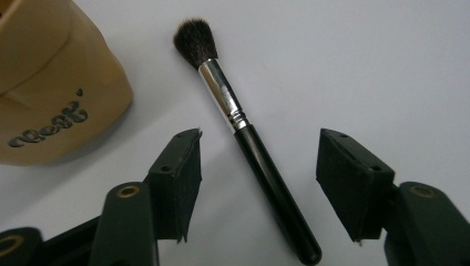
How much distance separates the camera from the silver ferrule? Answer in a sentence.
Its depth is about 5.4 inches.
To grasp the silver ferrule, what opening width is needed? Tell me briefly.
Around 0.4 inches across.
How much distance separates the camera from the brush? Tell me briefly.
Roughly 5.5 inches.
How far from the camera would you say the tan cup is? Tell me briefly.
Close to 3.9 inches.
